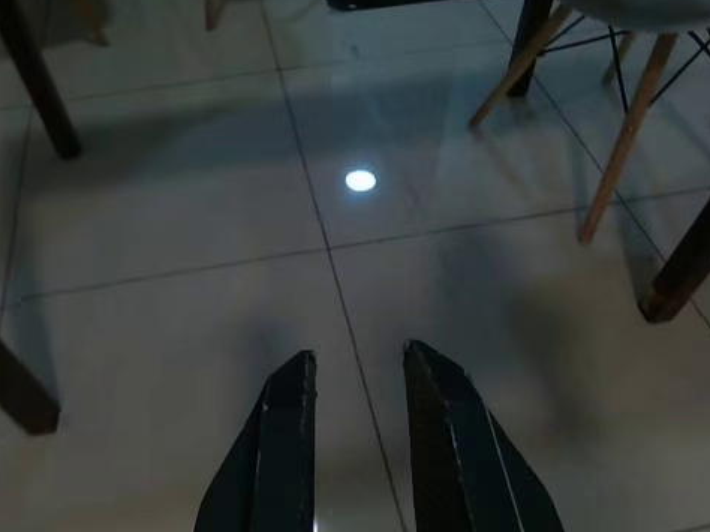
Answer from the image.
camera depth of the spot at pixel (99, 360):
0.87 m
viewer distance to the spot at pixel (709, 486):
0.83 m
the spot at pixel (652, 453) camera distance:
0.85 m
which farther the spot at pixel (144, 322) vs the spot at pixel (297, 450):
the spot at pixel (144, 322)
the spot at pixel (560, 388) camera depth:
0.89 m
lens-to-spot at pixel (415, 186) distance:
1.15 m
